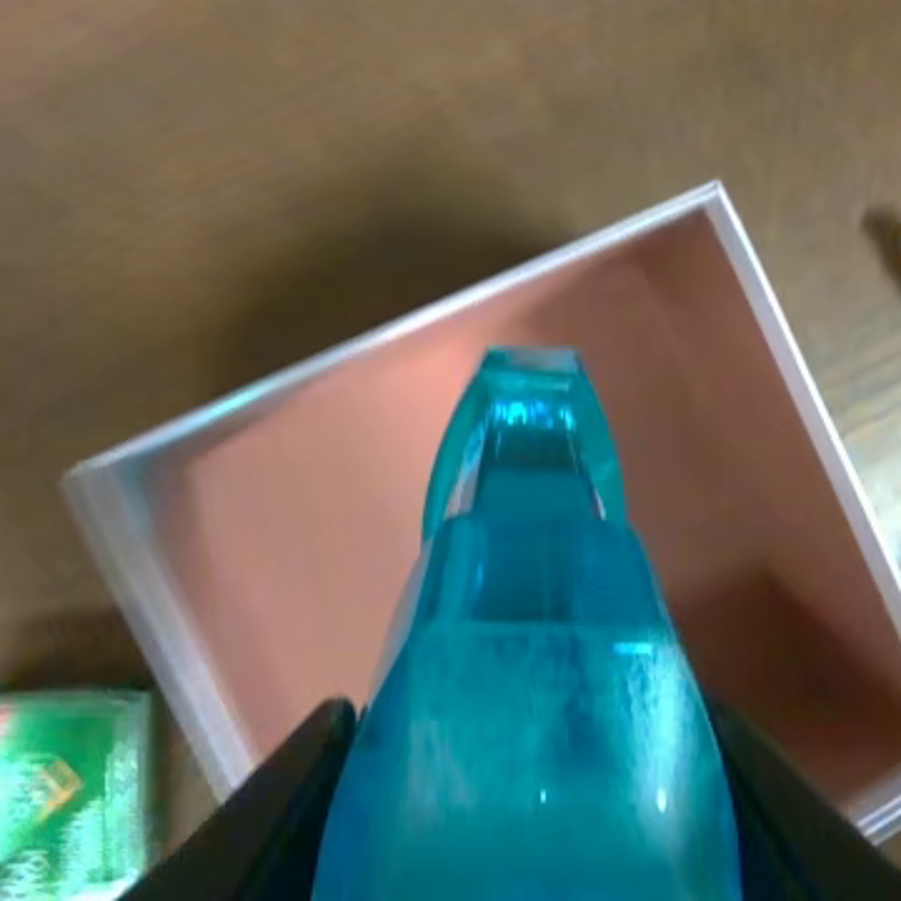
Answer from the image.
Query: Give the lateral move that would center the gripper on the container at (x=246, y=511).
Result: Probably 10.6 cm to the left.
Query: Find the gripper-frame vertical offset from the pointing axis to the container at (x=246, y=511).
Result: The gripper should go 8.0 cm down.
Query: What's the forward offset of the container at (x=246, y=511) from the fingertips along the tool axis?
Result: The container at (x=246, y=511) is 18.9 cm ahead.
